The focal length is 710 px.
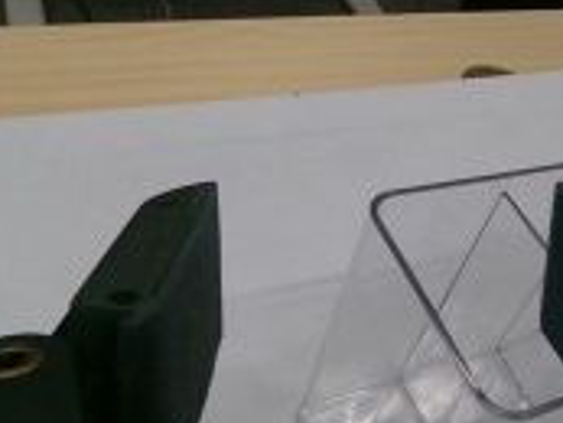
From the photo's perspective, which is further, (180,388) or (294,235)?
(294,235)

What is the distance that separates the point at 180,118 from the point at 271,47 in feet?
0.343

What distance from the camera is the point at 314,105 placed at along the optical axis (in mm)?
351

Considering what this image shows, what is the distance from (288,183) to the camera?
12.24 inches

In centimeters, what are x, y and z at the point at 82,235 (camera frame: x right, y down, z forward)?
(-7.4, 0.9, 27.4)

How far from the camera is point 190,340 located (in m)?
0.089

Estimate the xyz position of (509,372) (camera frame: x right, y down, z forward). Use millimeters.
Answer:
(78, 55, 235)

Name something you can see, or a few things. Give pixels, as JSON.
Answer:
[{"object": "clear divided bin", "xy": [496, 379]}]

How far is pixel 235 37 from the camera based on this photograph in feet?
1.347

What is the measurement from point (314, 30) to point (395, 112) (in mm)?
100

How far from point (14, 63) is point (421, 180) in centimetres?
20.9

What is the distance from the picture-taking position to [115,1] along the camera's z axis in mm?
1515

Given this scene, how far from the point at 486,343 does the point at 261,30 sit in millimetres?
257

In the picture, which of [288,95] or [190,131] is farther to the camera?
[288,95]

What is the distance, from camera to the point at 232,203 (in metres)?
0.298

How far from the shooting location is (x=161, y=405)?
7.7cm

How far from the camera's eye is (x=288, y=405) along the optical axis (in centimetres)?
23.7
